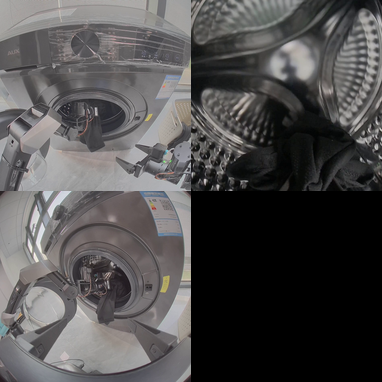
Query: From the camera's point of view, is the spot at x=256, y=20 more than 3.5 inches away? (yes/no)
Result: yes
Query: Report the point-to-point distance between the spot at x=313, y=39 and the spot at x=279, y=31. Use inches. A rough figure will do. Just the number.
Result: 2
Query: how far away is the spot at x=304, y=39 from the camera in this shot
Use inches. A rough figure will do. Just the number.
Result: 6
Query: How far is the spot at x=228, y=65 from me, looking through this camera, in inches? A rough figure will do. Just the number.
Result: 7
